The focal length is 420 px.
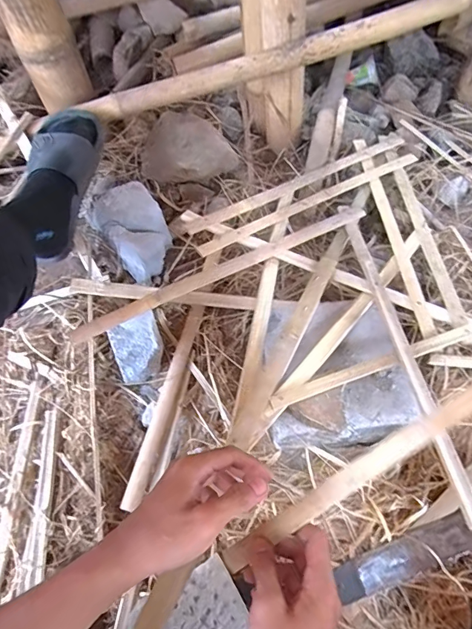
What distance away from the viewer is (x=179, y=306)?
0.735 metres

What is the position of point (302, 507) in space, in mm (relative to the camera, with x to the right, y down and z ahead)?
(62, 178, 385)

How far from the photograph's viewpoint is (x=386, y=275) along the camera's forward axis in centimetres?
65.9

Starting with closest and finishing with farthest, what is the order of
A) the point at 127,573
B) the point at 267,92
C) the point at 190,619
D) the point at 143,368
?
the point at 127,573, the point at 190,619, the point at 143,368, the point at 267,92

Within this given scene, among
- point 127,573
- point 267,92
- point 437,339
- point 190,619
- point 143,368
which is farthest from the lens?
point 267,92

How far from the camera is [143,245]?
759 mm

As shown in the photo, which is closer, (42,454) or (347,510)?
(347,510)

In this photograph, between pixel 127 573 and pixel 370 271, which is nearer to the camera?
pixel 127 573

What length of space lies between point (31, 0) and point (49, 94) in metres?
0.163

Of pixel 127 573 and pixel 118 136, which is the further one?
pixel 118 136

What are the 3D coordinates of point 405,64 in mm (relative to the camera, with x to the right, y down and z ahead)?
(460, -681, 1134)

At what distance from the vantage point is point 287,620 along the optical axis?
12.68 inches

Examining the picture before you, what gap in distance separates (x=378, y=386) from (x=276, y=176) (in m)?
0.535

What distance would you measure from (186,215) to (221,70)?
0.905 ft

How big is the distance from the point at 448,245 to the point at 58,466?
745 mm

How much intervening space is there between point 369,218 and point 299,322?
0.332 m

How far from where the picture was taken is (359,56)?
112.4cm

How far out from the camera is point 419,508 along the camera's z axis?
0.510 metres

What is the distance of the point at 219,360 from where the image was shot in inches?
26.82

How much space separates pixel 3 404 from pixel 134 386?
20.1cm

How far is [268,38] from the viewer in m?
0.776

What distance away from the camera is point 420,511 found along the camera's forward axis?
50.8 cm

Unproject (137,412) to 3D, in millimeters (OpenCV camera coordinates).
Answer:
(-151, 151, 641)
